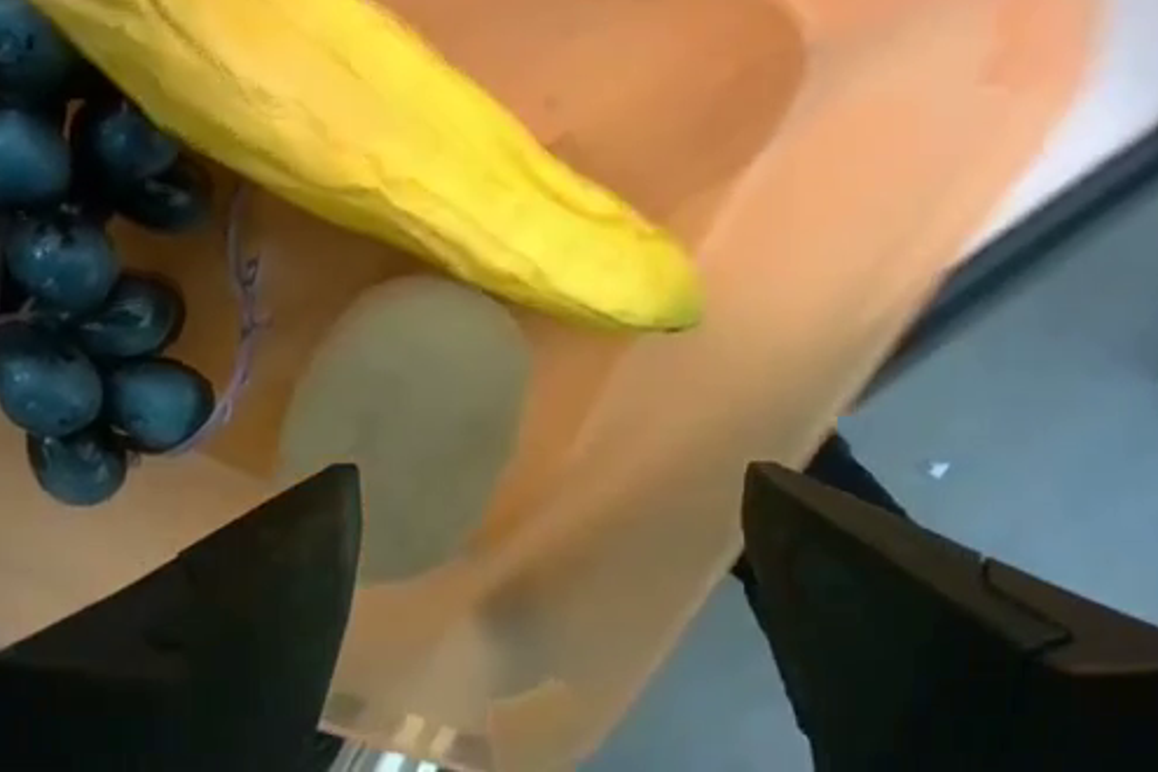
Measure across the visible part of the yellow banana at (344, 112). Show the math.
True size ~ 3.9 cm
Opposite edges: (277, 196), (412, 31)
Size in the image = sqrt((412 - 277)**2 + (196 - 31)**2) = 213 px
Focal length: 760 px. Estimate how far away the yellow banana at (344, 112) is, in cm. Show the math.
Depth = focal length * true size / size in the image = 760 * 3.9 / 213 = 13.9 cm
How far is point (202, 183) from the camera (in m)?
0.153
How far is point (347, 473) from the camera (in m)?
0.101
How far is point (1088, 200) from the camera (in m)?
0.210
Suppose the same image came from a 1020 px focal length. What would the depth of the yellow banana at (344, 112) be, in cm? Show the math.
Depth = focal length * true size / size in the image = 1020 * 3.9 / 213 = 18.7 cm
